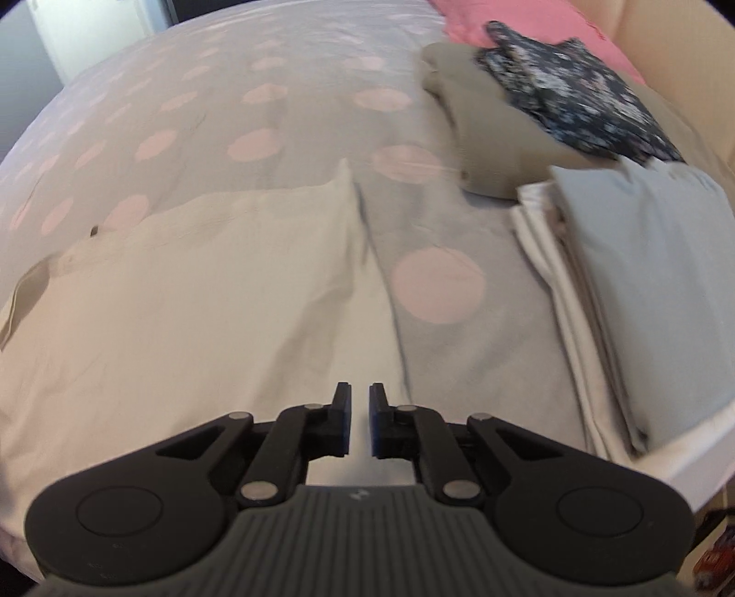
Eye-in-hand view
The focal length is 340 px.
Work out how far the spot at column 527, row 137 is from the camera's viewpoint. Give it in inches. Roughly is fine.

10 inches.

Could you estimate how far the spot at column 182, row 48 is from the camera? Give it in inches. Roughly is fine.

26 inches.

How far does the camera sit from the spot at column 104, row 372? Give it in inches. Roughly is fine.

9 inches.

